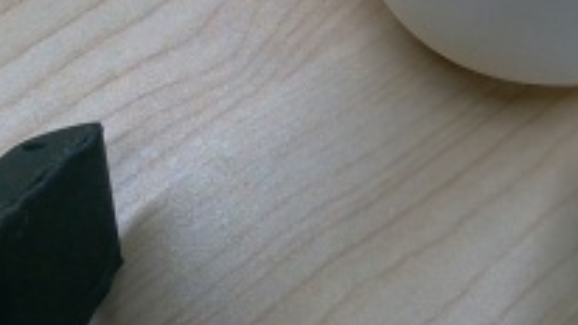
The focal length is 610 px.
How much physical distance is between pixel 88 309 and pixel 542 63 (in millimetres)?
81

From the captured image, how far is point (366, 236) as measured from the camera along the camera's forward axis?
112 millimetres

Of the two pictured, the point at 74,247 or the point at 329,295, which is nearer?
the point at 74,247

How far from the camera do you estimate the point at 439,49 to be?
111mm

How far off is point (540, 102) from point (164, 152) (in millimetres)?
76

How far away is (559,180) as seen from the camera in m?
0.115

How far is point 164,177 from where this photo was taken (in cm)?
11.5

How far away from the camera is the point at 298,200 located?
114mm

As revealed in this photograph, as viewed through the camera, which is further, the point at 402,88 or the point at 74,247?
the point at 402,88

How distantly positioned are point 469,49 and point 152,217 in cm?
6.4

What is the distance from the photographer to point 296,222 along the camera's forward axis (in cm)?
11.3

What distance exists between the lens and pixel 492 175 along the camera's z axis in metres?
0.116

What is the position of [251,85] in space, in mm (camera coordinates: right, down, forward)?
(-7, -15, 122)

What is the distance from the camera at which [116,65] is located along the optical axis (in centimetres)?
12.3

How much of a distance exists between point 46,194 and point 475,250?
73 mm

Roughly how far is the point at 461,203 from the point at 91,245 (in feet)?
0.216

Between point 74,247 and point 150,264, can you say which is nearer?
point 74,247

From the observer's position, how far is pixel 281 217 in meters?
0.113

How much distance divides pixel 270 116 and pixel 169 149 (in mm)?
20

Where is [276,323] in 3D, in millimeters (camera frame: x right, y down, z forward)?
(-2, 28, 106)

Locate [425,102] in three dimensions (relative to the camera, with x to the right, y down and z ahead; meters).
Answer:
(0.027, -0.012, 0.121)
